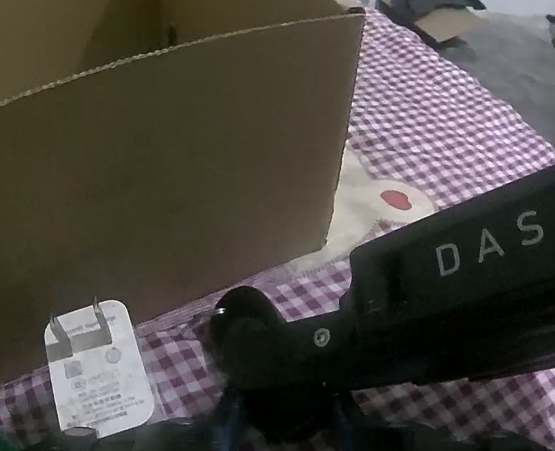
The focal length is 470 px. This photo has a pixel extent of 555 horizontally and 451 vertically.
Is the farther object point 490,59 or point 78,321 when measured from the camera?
point 490,59

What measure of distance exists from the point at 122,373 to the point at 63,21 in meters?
0.251

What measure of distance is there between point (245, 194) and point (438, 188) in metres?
0.130

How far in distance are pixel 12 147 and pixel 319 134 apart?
99 mm

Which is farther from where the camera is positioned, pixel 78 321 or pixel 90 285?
pixel 90 285

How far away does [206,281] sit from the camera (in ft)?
0.604

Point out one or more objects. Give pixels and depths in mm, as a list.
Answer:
- open cardboard box (67, 177): 121 mm
- white charger plug (99, 380): 117 mm

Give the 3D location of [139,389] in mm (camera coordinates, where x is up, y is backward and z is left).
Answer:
(-42, -116, 37)

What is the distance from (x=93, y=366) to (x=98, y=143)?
60mm

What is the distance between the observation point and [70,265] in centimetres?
14.2

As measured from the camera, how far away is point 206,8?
23.3 cm

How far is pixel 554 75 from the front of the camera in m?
1.561

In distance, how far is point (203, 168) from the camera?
14.5cm

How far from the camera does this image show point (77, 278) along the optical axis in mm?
147

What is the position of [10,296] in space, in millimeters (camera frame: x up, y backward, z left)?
(-20, -135, 86)

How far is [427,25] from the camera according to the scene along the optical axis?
1549 millimetres

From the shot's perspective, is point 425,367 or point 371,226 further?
point 371,226

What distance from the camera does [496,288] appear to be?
0.245 ft
